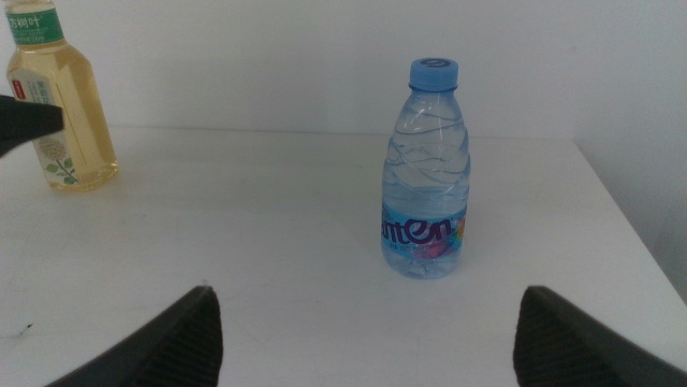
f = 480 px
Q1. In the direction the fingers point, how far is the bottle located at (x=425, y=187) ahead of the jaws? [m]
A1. 0.225

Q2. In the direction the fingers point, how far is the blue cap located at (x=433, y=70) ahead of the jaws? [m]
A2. 0.221

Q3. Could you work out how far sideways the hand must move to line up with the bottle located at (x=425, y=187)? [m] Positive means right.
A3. 0.052

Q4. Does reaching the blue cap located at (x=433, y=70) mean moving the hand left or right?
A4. right

